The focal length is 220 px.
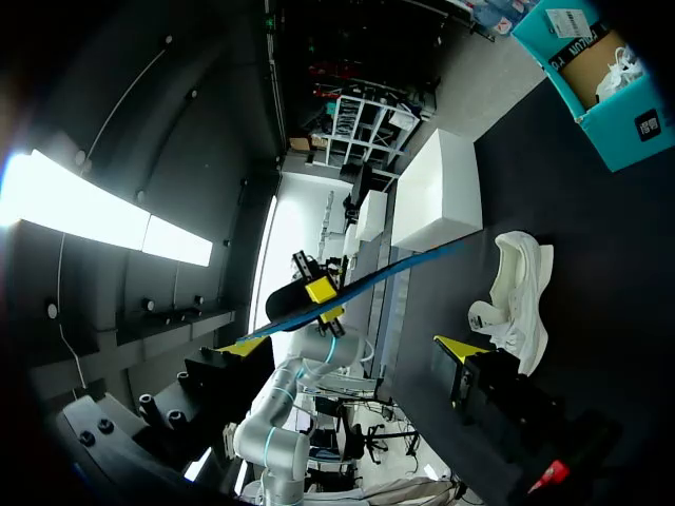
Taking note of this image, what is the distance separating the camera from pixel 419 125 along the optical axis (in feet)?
10.381

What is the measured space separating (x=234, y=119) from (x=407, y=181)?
13.554 feet

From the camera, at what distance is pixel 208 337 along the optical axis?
3.840 m

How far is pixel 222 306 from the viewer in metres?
4.310

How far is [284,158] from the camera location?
16.144 feet

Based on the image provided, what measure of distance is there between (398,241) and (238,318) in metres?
4.830

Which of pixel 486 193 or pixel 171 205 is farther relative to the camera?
pixel 171 205

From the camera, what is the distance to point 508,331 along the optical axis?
27.9 centimetres

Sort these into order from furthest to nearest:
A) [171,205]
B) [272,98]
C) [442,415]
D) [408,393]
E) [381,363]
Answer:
[272,98] > [171,205] > [381,363] > [408,393] > [442,415]

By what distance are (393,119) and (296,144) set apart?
7.941 ft

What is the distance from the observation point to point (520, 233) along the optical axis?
312 mm

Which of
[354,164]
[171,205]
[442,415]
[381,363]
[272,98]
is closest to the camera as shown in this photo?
[442,415]

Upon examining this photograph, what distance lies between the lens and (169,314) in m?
2.367

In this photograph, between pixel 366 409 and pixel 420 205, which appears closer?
pixel 420 205

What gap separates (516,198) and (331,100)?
337.3 cm

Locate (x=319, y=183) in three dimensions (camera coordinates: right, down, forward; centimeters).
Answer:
(-82.6, -181.6, 507.4)

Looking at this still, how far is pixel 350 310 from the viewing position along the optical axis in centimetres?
230.7

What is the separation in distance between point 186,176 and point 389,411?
3.907 meters

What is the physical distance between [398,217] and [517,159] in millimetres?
509

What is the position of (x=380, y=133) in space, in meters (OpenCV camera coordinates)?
(0.551, -2.599, 4.022)

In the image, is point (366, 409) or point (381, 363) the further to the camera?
point (366, 409)

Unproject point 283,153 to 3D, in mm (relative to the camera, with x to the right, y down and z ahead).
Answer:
(-1744, -2637, 4867)

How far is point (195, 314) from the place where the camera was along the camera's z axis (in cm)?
296.7
